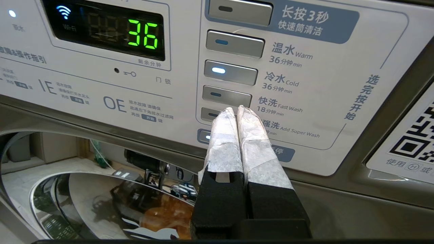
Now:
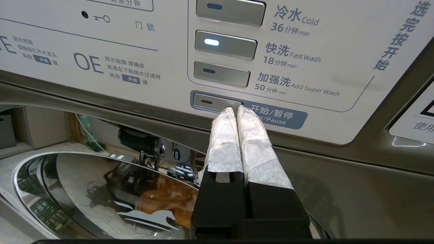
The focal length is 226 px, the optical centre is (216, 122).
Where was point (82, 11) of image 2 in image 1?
[115, 68]
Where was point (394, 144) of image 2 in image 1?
[370, 177]
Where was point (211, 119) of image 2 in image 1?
hidden
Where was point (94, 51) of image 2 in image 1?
[120, 95]
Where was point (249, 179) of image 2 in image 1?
on the gripper
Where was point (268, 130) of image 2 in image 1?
hidden
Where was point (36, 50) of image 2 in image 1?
[73, 92]
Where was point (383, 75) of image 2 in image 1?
[353, 123]
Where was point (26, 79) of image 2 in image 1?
[60, 114]
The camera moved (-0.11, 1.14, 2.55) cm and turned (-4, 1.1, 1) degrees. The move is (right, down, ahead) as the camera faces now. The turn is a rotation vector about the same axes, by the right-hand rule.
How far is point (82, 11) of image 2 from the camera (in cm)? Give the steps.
Same point in image 1: (115, 68)
Lens distortion: small
Without the rotation = (115, 68) rotated by (4, -1.1, -1) degrees = (107, 52)
Parallax in y = 52 - 11 = 41 px
Pixels from centre = 52 - 122 = -70 px
Depth = (focal length * move down - pixels from centre * move ahead) / parallax = (226 * 1.14 - (-70) * 2.55) / 41 = (257.64 - (-178.5)) / 41 = 436.14 / 41 = 10.6 cm
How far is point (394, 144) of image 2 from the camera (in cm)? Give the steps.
Same point in image 1: (370, 177)
Lens distortion: small
Without the rotation = (370, 177) rotated by (4, -1.1, -1) degrees = (362, 157)
Parallax in x = 362 - 394 = -32 px
Pixels from centre = 362 - 216 = 146 px
Depth = (focal length * move right - pixels from centre * move ahead) / parallax = (226 * (-0.11) - 146 * 2.55) / (-32) = (-24.86 - 372.3) / (-32) = -397.16 / (-32) = 12.4 cm
